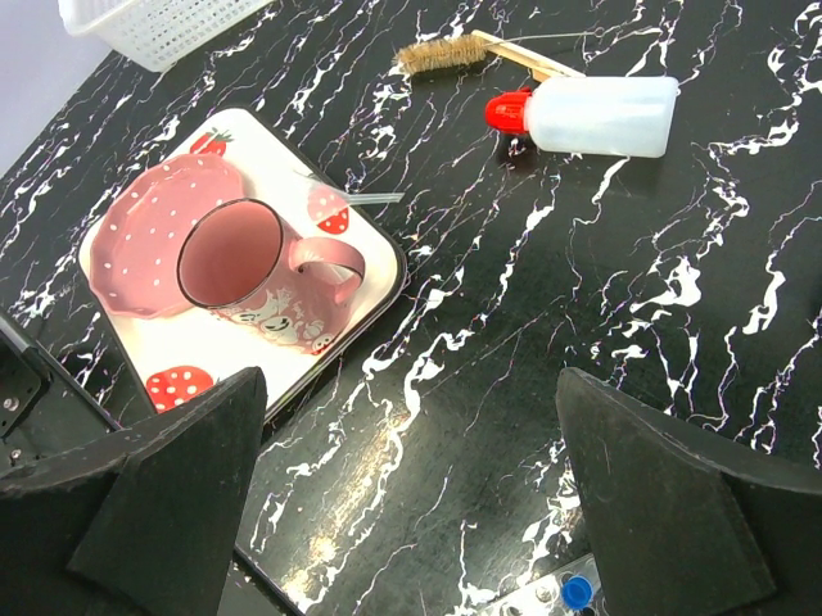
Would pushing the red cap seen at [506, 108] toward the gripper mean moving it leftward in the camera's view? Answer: Yes
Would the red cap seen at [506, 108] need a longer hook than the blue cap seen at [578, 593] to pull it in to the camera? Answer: Yes
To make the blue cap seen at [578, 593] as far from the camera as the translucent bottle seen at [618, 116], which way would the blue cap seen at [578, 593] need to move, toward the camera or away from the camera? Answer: Away from the camera
